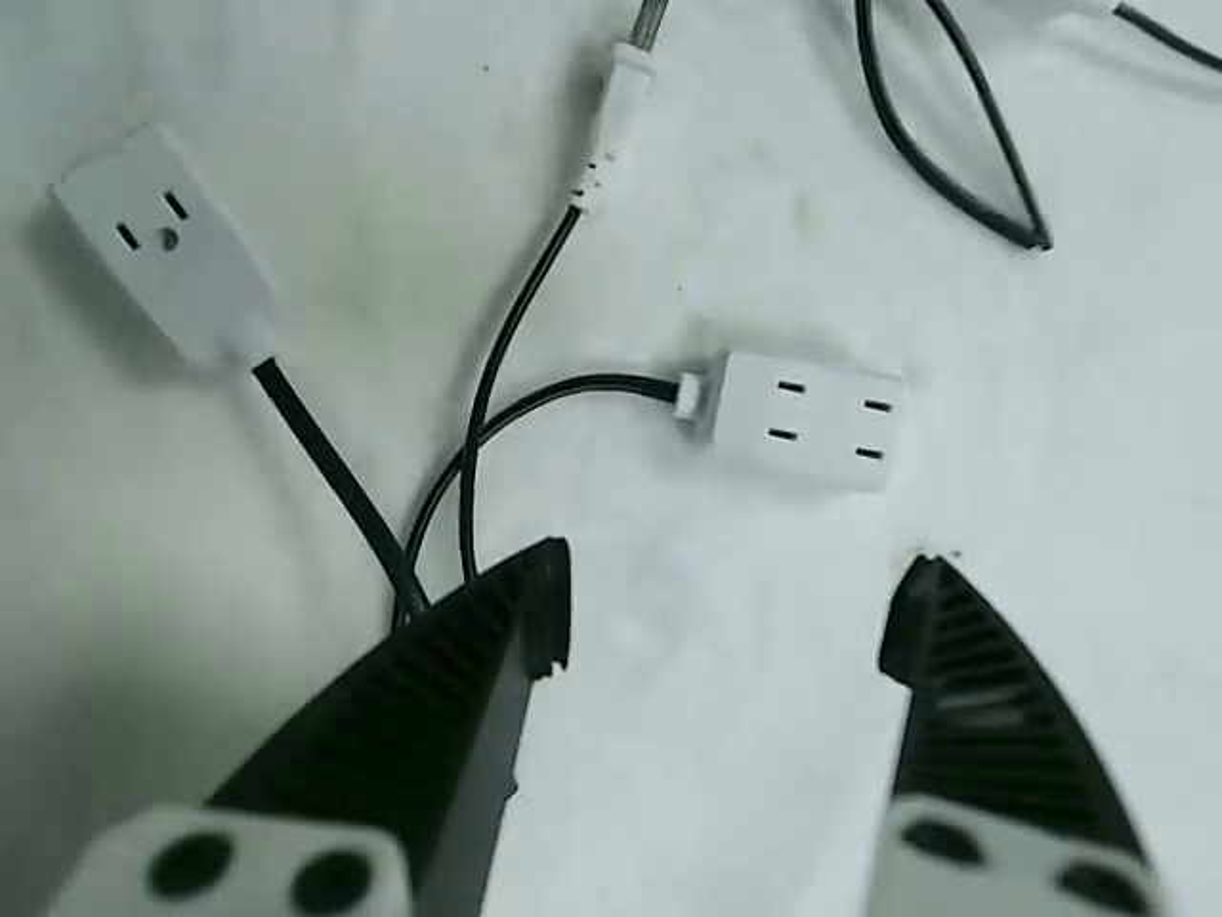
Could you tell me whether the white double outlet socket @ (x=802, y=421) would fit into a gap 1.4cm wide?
no
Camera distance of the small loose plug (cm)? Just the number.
20.4
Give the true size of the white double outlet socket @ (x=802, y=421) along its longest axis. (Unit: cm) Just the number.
5.3
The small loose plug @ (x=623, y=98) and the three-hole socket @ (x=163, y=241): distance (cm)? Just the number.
10.9
